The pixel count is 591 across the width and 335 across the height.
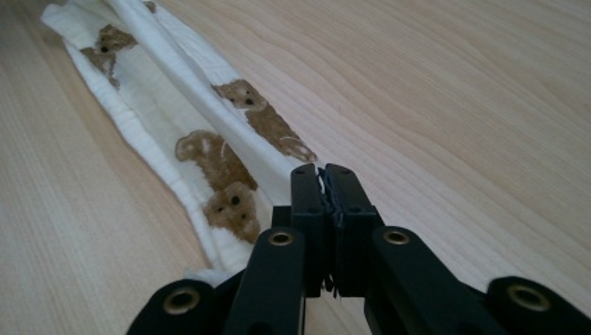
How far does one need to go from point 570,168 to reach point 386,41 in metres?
0.155

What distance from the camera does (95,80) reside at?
21.9cm

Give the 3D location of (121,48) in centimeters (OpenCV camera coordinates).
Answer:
(-13.3, -9.1, 23.1)

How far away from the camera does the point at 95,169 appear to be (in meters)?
0.183

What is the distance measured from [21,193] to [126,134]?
6.5 cm

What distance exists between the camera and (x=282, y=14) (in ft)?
0.881

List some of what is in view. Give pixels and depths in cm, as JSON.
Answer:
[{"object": "cloth", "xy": [174, 140], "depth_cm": 18.8}]

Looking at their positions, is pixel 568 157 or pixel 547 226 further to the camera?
pixel 568 157

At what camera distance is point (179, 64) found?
20.2cm

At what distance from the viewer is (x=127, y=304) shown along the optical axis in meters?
0.143

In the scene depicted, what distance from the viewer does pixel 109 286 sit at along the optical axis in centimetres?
14.8

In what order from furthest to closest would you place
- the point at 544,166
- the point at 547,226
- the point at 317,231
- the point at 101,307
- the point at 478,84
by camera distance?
the point at 478,84
the point at 544,166
the point at 547,226
the point at 101,307
the point at 317,231

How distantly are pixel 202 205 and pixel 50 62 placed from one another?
0.611 ft

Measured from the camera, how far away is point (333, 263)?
79 millimetres

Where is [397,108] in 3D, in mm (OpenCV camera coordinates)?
(71, -41, 210)

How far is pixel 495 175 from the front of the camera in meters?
0.182

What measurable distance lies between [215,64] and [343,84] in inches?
3.75

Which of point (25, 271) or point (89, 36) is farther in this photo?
point (89, 36)
